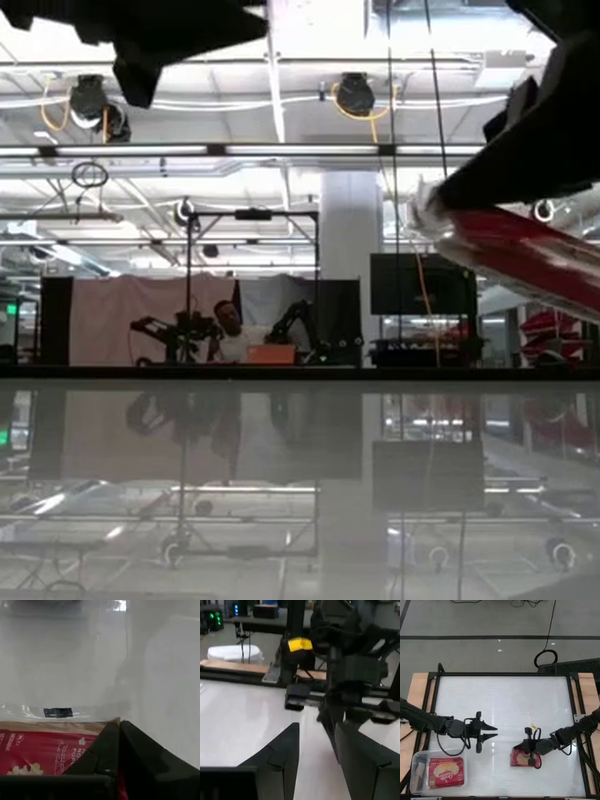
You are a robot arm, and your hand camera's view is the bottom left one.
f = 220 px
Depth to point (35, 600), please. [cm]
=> Looks like 32.1 centimetres.
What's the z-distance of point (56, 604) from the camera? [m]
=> Estimated at 0.332 metres.
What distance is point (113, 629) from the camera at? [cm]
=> Point (113, 629) sits about 33.2 centimetres away.
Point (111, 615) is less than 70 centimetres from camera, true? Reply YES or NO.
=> YES
